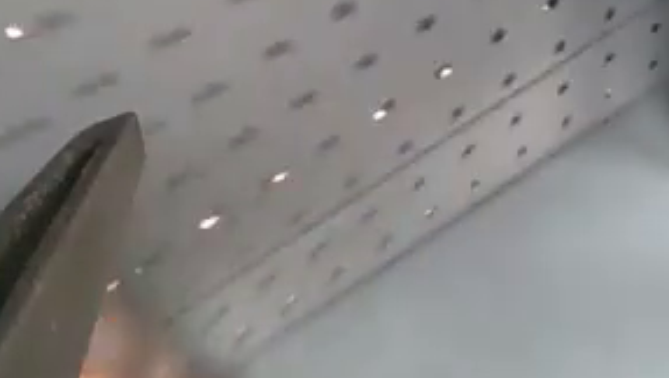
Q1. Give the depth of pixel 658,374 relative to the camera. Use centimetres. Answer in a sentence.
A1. Looking through the camera, pixel 658,374 is about 28.2 cm away.

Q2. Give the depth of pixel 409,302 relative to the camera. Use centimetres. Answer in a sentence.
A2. Looking through the camera, pixel 409,302 is about 32.9 cm away.

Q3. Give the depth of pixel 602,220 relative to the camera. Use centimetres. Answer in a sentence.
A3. Looking through the camera, pixel 602,220 is about 32.4 cm away.

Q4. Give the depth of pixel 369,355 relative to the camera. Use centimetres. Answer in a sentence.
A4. Looking through the camera, pixel 369,355 is about 32.2 cm away.

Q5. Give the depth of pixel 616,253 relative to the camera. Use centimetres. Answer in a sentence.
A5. Looking through the camera, pixel 616,253 is about 31.3 cm away.

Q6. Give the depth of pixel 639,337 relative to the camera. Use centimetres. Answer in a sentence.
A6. Looking through the camera, pixel 639,337 is about 29.1 cm away.

